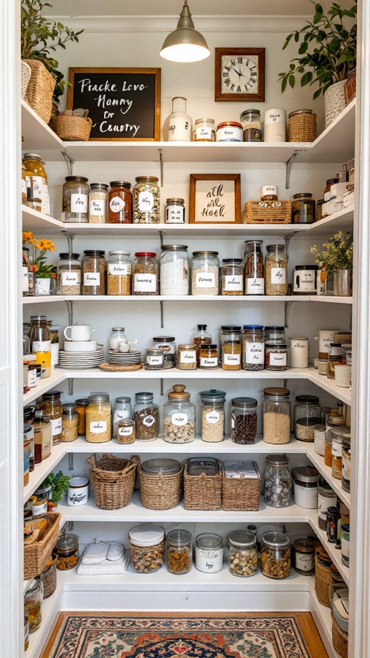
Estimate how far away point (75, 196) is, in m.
2.561
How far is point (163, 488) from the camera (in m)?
2.564
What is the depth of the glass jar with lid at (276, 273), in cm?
257.2
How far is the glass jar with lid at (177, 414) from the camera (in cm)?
259.8
